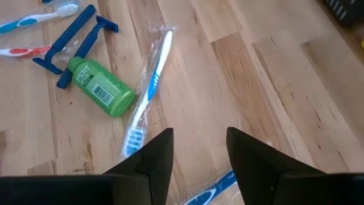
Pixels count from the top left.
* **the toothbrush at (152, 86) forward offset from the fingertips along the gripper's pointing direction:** 4.4 inches.
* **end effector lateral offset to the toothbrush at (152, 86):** 2.0 inches to the left.
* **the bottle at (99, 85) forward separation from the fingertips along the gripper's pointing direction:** 4.3 inches.
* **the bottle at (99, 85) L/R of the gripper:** Left.
